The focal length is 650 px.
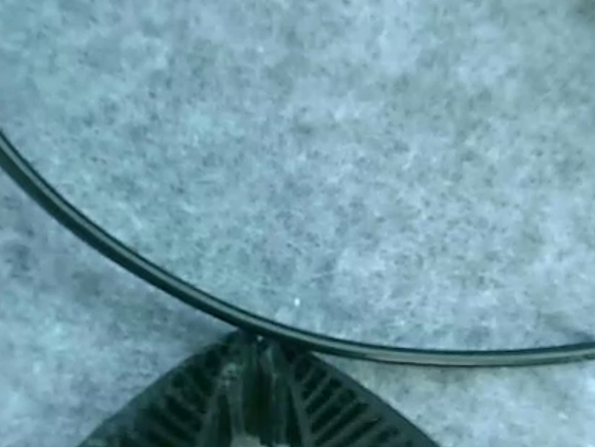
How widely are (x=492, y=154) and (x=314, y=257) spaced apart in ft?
0.13

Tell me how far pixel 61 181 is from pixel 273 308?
4.7 cm

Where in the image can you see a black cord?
[128, 259]

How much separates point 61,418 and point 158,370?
0.066 feet

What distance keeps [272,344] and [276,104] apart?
4.5cm

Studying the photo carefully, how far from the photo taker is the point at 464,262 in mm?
127

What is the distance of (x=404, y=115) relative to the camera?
12.5 centimetres

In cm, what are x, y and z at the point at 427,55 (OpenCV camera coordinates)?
(2.5, -3.3, 12.6)

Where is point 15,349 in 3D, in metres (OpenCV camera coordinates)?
(-0.053, 0.024, 0.124)

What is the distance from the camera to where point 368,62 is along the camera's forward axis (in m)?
0.12

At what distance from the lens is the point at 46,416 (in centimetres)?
12.6

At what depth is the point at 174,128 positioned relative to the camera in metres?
0.12

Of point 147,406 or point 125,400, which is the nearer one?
point 147,406

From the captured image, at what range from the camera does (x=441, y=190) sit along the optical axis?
0.13 meters

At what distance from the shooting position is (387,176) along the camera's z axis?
125mm

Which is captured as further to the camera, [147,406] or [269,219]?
[269,219]

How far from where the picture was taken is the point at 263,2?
0.406 ft
